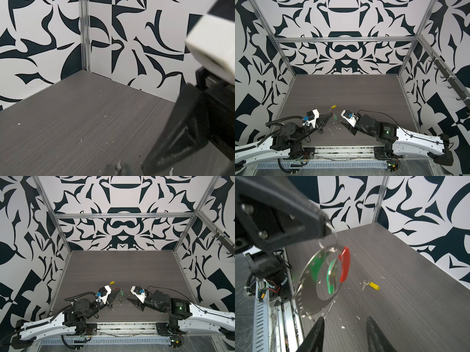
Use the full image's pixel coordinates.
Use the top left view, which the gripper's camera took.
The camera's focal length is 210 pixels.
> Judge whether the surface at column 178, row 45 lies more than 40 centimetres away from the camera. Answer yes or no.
yes
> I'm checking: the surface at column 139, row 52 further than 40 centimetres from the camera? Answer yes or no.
yes
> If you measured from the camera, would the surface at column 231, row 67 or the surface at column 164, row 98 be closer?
surface at column 231, row 67
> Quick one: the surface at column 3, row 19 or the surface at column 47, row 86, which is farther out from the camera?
surface at column 47, row 86
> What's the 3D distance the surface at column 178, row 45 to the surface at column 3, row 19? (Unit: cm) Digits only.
60.8
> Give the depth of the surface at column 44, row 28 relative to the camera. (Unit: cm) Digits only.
80.3
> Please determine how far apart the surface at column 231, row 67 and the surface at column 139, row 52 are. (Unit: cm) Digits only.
76.1
